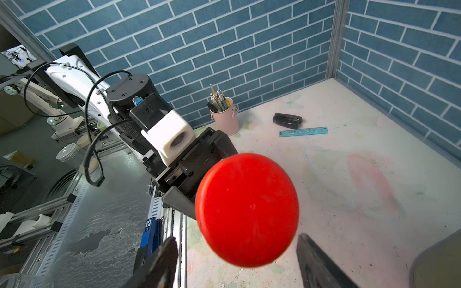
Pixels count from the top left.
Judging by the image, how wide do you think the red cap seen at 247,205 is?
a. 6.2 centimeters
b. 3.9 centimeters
a. 6.2 centimeters

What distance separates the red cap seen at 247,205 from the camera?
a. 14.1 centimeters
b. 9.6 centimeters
b. 9.6 centimeters

